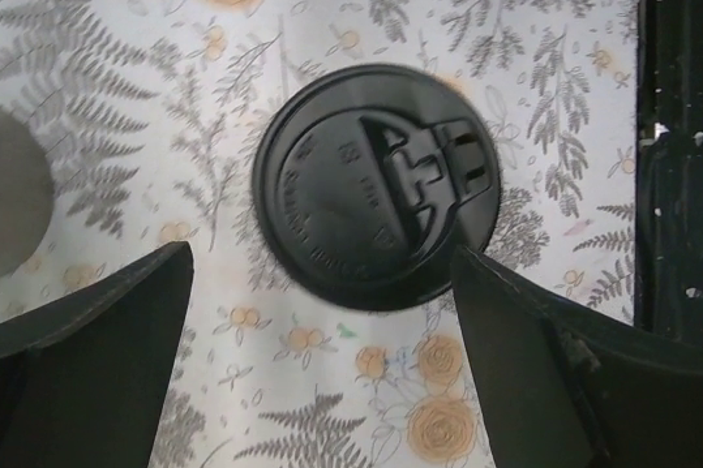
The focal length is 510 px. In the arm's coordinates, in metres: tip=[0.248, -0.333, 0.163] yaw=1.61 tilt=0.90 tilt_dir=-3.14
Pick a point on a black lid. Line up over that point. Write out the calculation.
Black lid: pixel (376, 176)
Spot straight below the gripper: (319, 249)
Error right in the picture ≈ 0.019 m
Error up in the picture ≈ 0.024 m
Picture right, in the arm's axes = (cos(yaw), sin(yaw)) = (cos(1.61), sin(1.61)) = (-0.039, 0.999)
Picture up, in the arm's axes = (-sin(yaw), cos(yaw)) = (-0.999, -0.039)
Move = error right * picture right + error up * picture up = 0.019 * (-0.039, 0.999) + 0.024 * (-0.999, -0.039) = (-0.025, 0.018) m
New position = tip + move = (0.248, -0.333) + (-0.025, 0.018) = (0.223, -0.315) m
Length of the move = sqrt((-0.025)^2 + 0.018^2) = 0.031 m
Lined up to begin with (within 0.02 m)? 0.031 >= 0.02, so no
